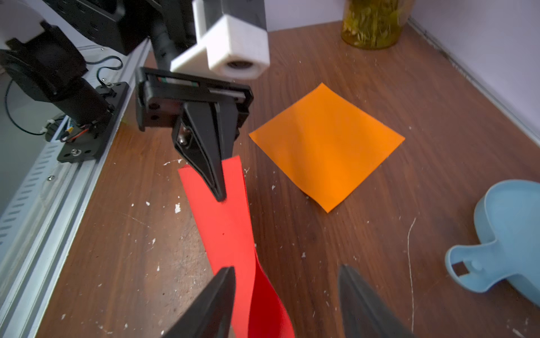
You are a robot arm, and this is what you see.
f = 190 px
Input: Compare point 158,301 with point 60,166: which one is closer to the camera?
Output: Point 158,301.
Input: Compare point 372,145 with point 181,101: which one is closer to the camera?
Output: Point 181,101.
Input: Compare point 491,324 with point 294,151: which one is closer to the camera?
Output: Point 491,324.
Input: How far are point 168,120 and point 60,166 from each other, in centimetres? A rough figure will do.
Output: 34 centimetres.
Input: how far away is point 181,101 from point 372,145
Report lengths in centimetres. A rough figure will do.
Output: 29 centimetres.
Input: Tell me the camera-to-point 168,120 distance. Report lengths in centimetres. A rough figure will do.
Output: 18 centimetres.
